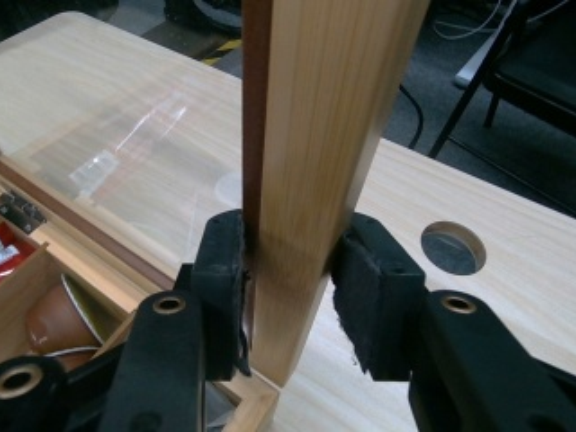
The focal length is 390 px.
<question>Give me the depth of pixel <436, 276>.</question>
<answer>0.302 m</answer>
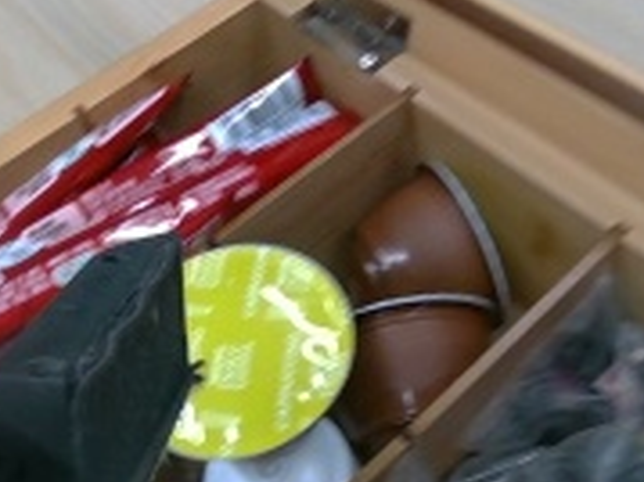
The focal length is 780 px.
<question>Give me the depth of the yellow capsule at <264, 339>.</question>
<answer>0.176 m</answer>
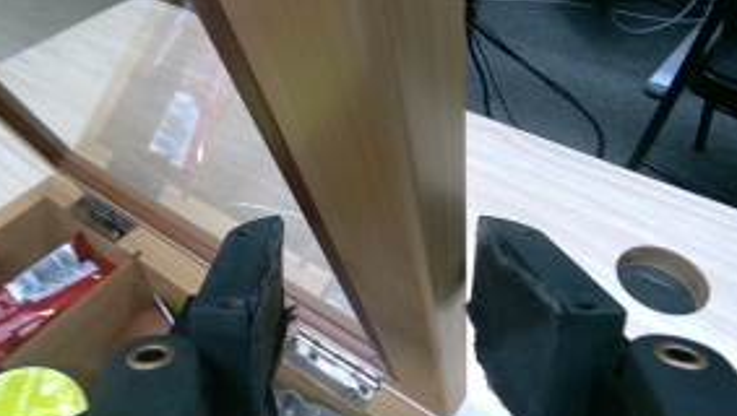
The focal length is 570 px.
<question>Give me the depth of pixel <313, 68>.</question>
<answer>0.062 m</answer>
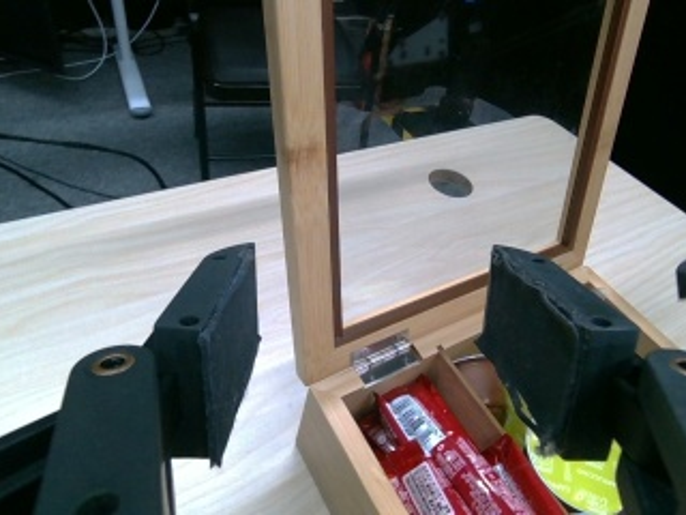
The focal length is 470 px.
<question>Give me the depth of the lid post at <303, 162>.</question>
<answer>0.188 m</answer>
